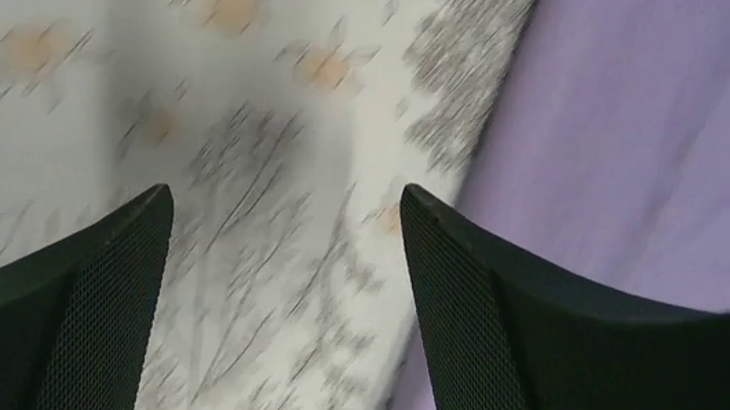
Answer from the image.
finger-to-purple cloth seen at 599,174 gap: 13.7 cm
